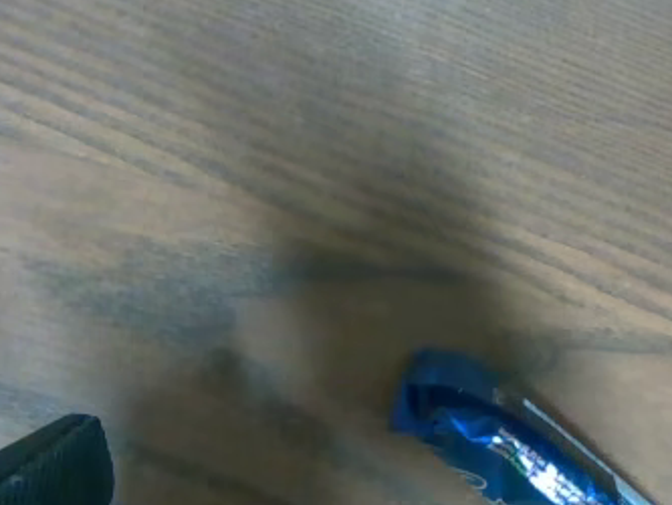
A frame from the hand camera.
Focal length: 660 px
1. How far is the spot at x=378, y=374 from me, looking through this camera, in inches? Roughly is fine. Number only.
8
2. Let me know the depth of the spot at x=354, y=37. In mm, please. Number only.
235
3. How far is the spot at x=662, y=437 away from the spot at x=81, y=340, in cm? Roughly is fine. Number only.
18
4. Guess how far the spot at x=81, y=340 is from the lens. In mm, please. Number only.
190
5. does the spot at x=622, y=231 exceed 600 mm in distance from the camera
no
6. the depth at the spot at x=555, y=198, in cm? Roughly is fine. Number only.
23
